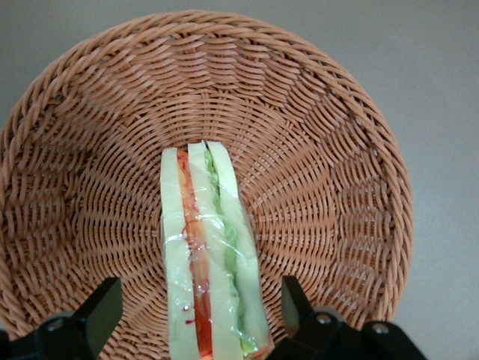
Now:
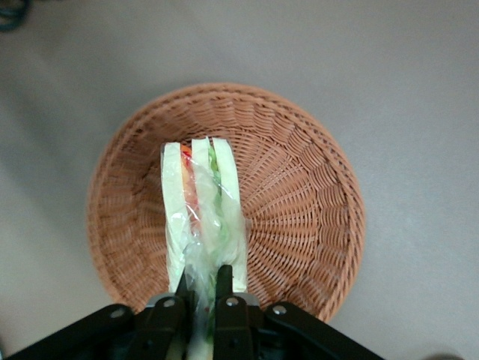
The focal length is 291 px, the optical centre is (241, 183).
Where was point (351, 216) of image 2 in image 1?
[394, 192]
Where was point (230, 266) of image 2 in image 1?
moved
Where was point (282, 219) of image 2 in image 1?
[289, 211]
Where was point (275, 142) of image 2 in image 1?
[268, 105]
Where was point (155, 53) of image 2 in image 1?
out of view
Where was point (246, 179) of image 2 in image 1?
[232, 161]
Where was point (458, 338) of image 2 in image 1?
out of view
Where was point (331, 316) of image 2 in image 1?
hidden
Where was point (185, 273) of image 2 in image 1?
moved
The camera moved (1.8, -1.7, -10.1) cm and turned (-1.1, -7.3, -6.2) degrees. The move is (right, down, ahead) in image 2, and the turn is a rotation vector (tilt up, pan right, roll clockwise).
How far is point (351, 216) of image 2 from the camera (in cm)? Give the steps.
Match in image 1: (394, 192)
Lens distortion: small
Corrected for the turn = (394, 192) rotated by (1.1, 7.3, 6.2) degrees = (443, 207)
Shift in x = 443 - 351 = 92 px
Pixels from centre = 443 - 241 = 202 px
Depth = (focal length * move right - pixels from centre * move ahead) / shift = (291 * 1.8 - 202 * (-10.1)) / 92 = (523.8 - (-2040.2)) / 92 = 2564 / 92 = 27.9 cm
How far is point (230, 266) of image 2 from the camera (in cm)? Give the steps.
Match in image 1: it moved, so can't triangulate
Depth by eye: about 15.4 cm
